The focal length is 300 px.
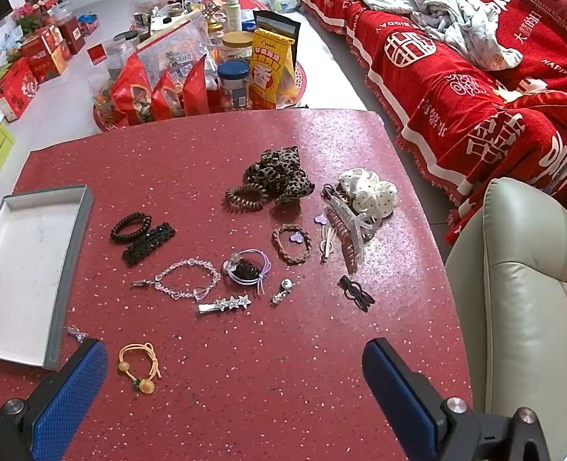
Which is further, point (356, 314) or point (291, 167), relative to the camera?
point (291, 167)

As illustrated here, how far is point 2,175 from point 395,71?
2.163 meters

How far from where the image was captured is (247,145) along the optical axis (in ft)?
1.654

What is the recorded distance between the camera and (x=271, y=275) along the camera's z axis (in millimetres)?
385

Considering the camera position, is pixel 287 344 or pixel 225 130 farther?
pixel 225 130

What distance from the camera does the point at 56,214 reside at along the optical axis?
402mm

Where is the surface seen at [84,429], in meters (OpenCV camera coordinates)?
(-0.236, 0.245, 0.250)

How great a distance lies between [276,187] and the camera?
1.419 feet

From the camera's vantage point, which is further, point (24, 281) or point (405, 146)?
point (405, 146)

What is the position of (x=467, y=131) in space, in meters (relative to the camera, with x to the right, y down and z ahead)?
(0.630, -0.336, 0.841)

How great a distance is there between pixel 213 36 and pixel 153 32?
9.47 inches

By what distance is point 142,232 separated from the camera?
395 millimetres

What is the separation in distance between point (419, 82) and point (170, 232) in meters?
1.160

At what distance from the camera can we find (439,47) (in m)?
1.056

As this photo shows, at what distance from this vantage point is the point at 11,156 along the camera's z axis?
1.226m

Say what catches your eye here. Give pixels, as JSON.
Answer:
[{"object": "yellow bracelet", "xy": [139, 365]}]

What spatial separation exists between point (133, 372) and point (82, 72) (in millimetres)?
2386

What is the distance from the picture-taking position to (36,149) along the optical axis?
49.37 inches
